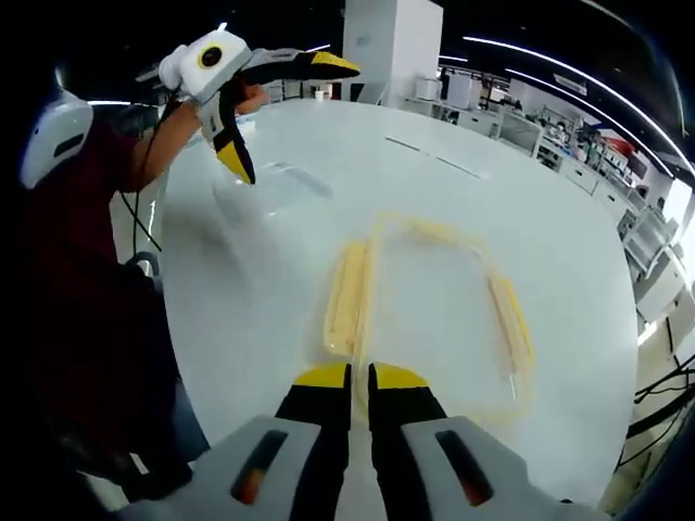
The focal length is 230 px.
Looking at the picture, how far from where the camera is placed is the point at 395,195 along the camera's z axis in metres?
0.335

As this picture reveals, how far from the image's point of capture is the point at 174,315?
0.173m

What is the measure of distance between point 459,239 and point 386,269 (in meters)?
0.114

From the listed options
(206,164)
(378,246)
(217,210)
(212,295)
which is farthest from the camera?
(206,164)

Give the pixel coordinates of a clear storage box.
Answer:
[429,277]

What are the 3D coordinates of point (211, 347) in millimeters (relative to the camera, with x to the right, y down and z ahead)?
(-131, 72, 158)

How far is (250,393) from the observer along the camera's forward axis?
0.137 meters

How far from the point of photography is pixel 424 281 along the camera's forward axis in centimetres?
22.1

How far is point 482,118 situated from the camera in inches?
69.96

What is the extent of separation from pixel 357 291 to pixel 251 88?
26.1cm

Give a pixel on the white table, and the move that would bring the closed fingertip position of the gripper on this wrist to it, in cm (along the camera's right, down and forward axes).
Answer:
(521, 174), offset (44.5, -31.6, 37.6)

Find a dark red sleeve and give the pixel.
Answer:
(122, 155)

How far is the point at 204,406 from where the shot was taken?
0.398 ft

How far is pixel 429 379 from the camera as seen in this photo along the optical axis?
15.4 cm

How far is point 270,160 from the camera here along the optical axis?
44.1 cm

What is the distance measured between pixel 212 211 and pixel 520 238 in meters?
0.480

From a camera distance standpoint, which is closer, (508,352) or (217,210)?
(508,352)

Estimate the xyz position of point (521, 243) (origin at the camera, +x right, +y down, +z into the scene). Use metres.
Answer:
(0.232, -0.031, 0.275)

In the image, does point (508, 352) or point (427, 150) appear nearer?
point (508, 352)

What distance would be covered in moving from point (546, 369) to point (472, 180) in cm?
38.1
